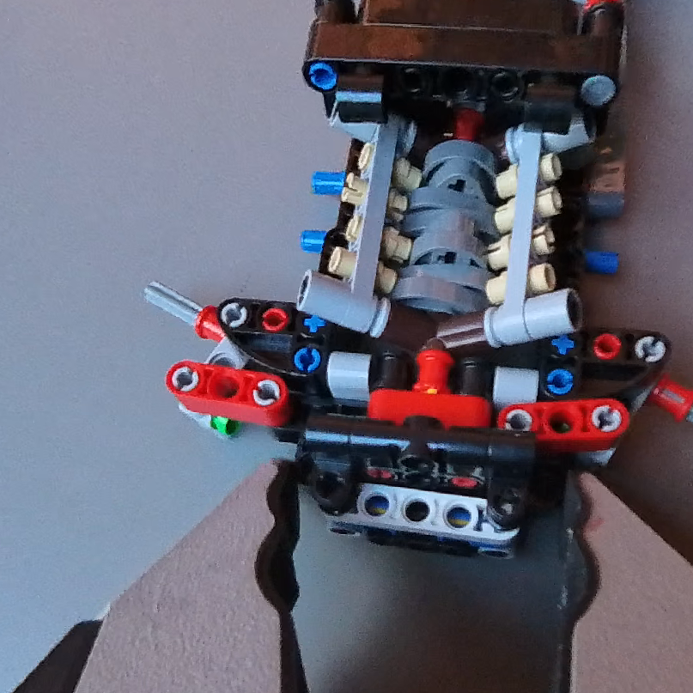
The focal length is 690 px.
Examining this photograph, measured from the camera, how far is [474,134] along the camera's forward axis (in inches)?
6.04

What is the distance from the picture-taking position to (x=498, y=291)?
0.439 ft

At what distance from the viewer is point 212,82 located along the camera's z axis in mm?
208

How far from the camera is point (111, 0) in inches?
8.77

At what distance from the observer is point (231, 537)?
0.107 meters

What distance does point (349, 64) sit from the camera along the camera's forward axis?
145 mm

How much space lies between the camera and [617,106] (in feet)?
0.635

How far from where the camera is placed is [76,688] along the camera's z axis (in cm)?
7.8

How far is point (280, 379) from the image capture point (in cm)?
13.8
